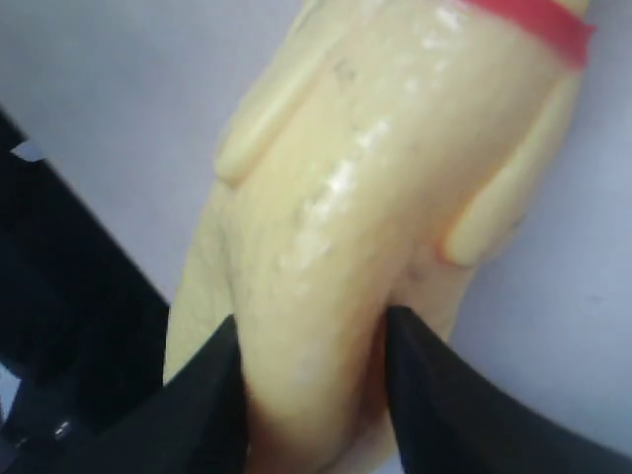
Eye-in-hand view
Could you estimate how much farther the spot at pixel (150, 157) is from the camera than the spot at pixel (604, 51) in meters?
Answer:
0.047
Distance of the spot at pixel (143, 427) from the lens in meters?
Answer:
0.072
distance from camera to the spot at pixel (396, 71) in meters?
Answer:
0.085
How far does the spot at pixel (299, 444) lie from the point of view of this shot in meters?
Answer:
0.096
I need the actual distance from the spot at pixel (150, 157) to the spot at pixel (299, 444), not the on-screen one. Report lengths in meters.
Answer:
0.130
For this image, determine the depth of the spot at pixel (244, 156). Report lengths in meters.
Answer:
0.095
Let me check the distance from the spot at pixel (396, 71) to the spot at pixel (604, 51). Report lengths in meters.
Answer:
0.093
What's the distance to the spot at pixel (268, 349) from the camera position in meters?
Answer:
0.091
